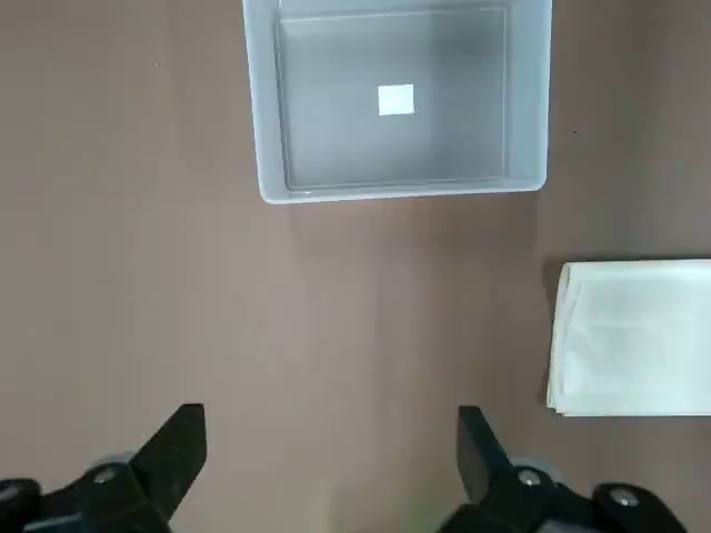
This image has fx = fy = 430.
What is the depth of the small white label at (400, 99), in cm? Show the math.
Actual size ≈ 4.5 cm
Endpoints: (379, 100), (413, 99)
Size in pixels = sqrt((413 - 379)^2 + (100 - 99)^2) = 34 px
Depth = focal length * actual size / size in pixels = 430 * 4.5 / 34 = 56.9 cm
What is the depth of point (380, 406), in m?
0.636
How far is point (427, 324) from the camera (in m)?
0.613
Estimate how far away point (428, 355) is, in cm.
62.1
